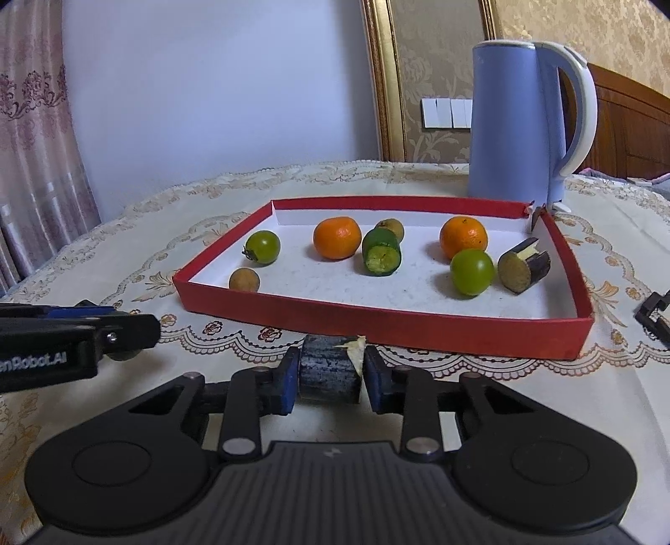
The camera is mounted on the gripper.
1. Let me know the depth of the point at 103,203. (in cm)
110.2
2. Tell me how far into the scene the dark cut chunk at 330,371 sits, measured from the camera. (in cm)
12.3
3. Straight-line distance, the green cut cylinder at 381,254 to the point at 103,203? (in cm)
139.8
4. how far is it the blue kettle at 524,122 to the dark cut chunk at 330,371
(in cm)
37.0
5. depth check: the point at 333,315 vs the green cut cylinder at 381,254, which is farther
green cut cylinder at 381,254
